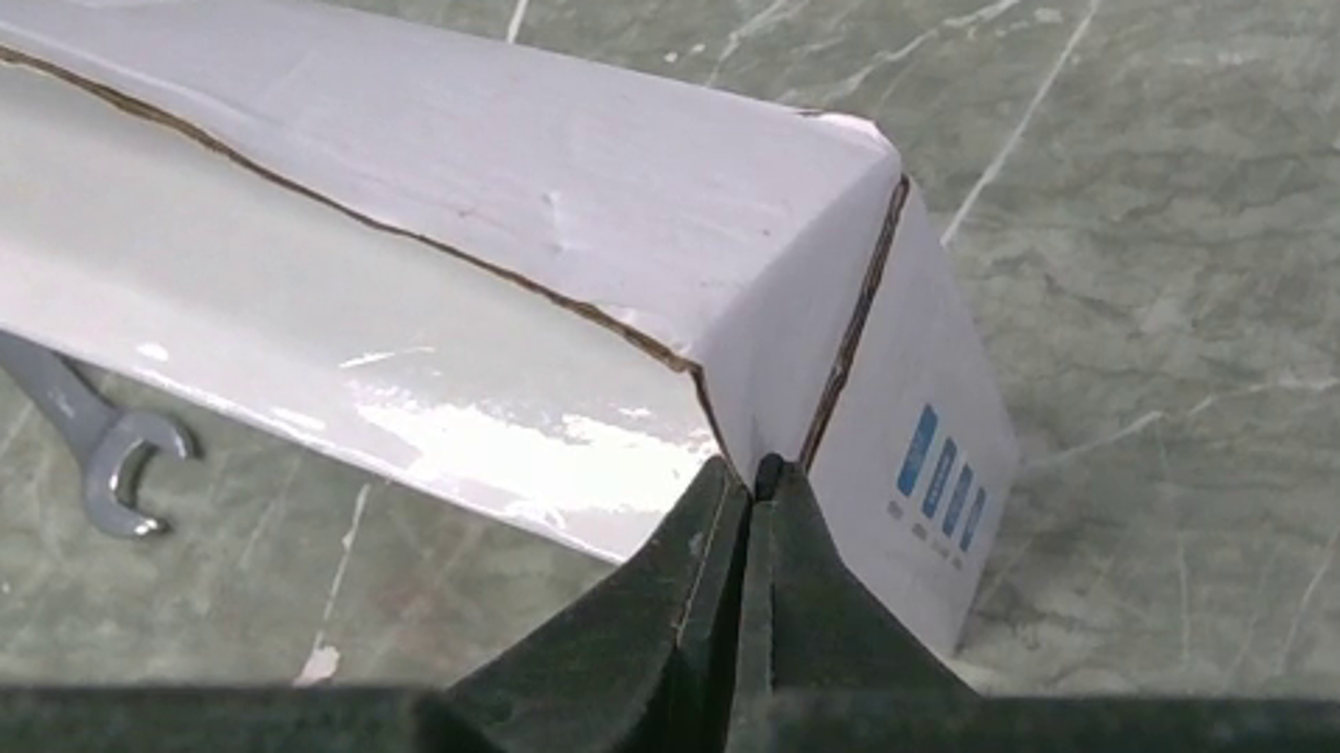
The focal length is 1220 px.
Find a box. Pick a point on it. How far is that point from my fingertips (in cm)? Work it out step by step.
Where the fingertips would meet: at (752, 486), depth ~ 14.9 cm
Box: at (544, 275), depth ~ 15.2 cm
Forward = object depth - fingertip depth = 15.2 - 14.9 = 0.3 cm
Right of the fingertips ~ -2.6 cm
Down from the fingertips ~ -2.6 cm
Distance = sqrt(forward**2 + right**2 + down**2) = sqrt(0.3**2 + (-2.6)**2 + (-2.6)**2) = 3.7 cm
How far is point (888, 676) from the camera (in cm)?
8.2
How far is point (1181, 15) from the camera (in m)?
0.38
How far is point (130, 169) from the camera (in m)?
0.20
